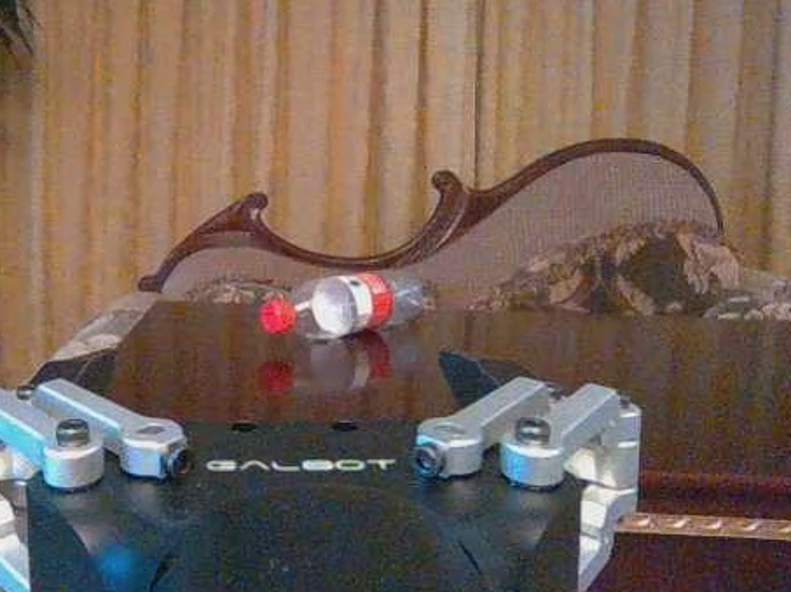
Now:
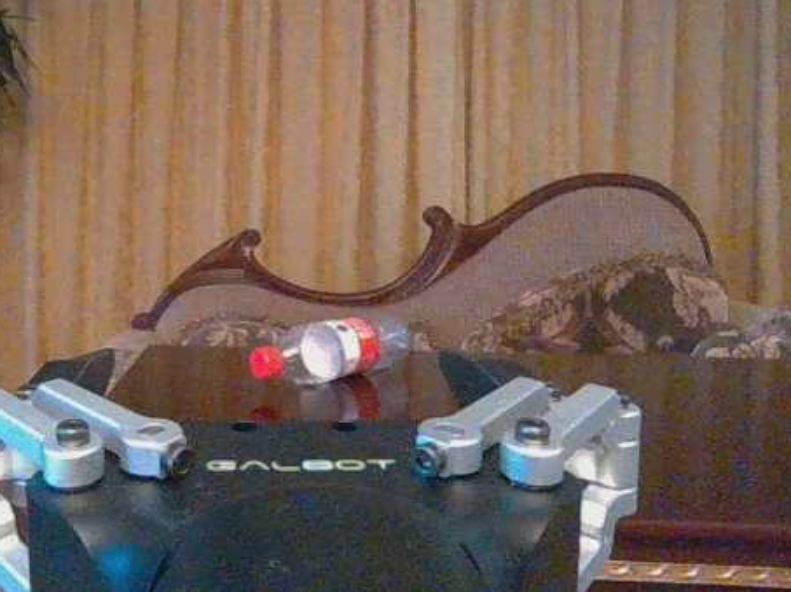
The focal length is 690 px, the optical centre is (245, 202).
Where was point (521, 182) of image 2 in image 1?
[531, 147]
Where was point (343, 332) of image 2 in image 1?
[355, 287]
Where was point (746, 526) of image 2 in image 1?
[770, 482]
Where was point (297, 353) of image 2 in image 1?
[309, 308]
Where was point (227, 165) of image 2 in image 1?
[234, 127]
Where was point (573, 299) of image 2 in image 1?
[582, 265]
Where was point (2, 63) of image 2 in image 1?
[6, 22]
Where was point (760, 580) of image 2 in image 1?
[782, 536]
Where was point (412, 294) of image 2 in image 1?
[421, 258]
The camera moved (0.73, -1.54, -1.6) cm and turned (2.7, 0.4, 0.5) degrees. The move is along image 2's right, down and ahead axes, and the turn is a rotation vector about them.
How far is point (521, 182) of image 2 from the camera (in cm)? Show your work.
Match in image 1: (531, 147)
Lens distortion: small
Without the rotation = (531, 147) rotated by (-2.7, -0.4, -0.5) degrees = (524, 177)
Disparity in y = 177 − 182 = -5 px, too small to triangulate
Depth by eye ≈ 258.4 cm
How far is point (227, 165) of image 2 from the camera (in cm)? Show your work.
Match in image 1: (234, 127)
Lens distortion: small
Without the rotation = (234, 127) rotated by (-2.7, -0.4, -0.5) degrees = (229, 160)
Disparity in y = 160 − 165 = -5 px, too small to triangulate
Depth by eye ≈ 258.4 cm
